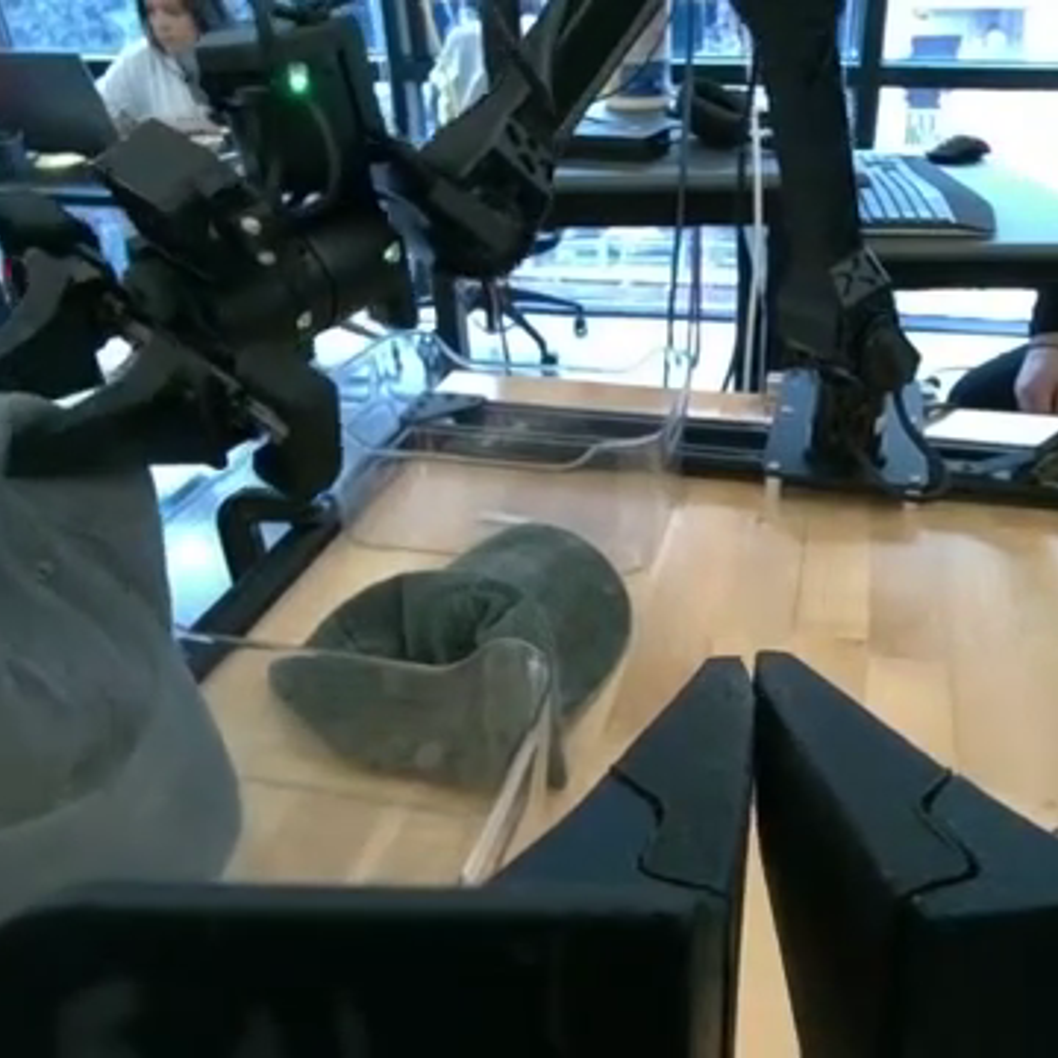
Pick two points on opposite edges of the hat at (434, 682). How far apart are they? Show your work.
Real span ≈ 19.3 cm
Edges: (350, 758), (586, 545)
Span in pixels = √((586 − 350)² + (758 − 545)²) = 318 px
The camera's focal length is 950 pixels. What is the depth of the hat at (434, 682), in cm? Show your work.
Depth = focal length × real span / span in pixels = 950 × 19.3 / 318 = 57.7 cm
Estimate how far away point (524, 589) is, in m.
0.545
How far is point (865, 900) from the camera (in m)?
0.066
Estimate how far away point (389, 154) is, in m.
0.448
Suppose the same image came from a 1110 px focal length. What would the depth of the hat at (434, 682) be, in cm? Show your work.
Depth = focal length × real span / span in pixels = 1110 × 19.3 / 318 = 67.4 cm
